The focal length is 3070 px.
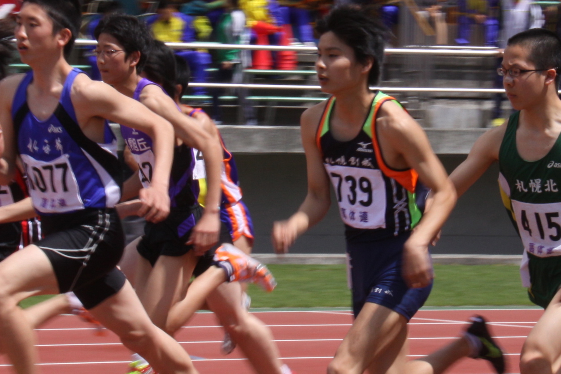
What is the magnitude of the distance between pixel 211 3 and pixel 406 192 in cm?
2515

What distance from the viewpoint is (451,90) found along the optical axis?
37146 mm

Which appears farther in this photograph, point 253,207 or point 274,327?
point 253,207

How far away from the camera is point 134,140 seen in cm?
1640

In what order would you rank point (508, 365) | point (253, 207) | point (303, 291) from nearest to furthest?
point (508, 365)
point (303, 291)
point (253, 207)

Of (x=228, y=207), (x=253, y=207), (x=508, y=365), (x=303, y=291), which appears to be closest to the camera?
(x=228, y=207)

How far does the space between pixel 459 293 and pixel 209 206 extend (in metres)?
16.0

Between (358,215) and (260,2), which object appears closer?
(358,215)

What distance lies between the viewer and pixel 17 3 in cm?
3599

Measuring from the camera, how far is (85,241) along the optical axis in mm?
13271

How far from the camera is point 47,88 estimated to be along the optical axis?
13.5 meters

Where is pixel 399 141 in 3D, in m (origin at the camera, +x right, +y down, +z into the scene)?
(0.48, -0.19, 12.34)

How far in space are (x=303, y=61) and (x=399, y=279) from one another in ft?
83.5

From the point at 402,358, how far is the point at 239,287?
4.09 m

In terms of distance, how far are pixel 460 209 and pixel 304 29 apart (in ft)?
11.9

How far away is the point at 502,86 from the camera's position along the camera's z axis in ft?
124

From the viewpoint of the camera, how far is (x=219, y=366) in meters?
21.3

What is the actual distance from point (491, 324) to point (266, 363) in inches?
370

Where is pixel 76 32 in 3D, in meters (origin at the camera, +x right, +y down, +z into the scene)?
(-0.91, -0.69, 13.69)

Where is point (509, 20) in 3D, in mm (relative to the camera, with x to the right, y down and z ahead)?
(2841, -2061, 37969)

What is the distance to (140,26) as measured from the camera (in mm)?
16034

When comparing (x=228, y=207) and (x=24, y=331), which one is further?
(x=228, y=207)

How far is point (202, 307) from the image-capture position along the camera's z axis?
1699cm
